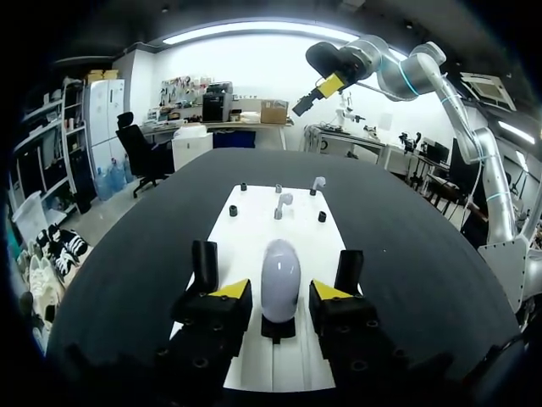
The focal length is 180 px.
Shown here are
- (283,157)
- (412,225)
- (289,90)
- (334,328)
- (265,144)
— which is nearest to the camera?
(334,328)

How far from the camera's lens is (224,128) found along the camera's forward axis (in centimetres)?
245.1

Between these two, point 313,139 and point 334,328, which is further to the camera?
point 313,139

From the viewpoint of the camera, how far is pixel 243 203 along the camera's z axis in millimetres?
268

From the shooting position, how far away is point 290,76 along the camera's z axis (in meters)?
2.262

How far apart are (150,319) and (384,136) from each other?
9.783ft

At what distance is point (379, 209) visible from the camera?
0.314 meters

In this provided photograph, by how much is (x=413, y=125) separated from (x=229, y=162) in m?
3.708

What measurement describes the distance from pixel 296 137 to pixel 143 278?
2996 mm

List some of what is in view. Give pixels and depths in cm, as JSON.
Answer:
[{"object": "case", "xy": [281, 272], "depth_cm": 9.8}]

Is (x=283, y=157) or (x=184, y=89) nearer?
(x=283, y=157)

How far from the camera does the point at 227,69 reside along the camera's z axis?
216.5cm

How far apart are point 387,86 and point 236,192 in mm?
438

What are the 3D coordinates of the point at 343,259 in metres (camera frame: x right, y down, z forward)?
(0.049, 0.037, 0.136)

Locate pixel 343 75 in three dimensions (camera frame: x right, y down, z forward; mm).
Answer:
(93, -214, 205)

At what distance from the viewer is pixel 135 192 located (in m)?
1.718

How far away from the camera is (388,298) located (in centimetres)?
14.6

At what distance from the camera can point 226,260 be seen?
16.8cm
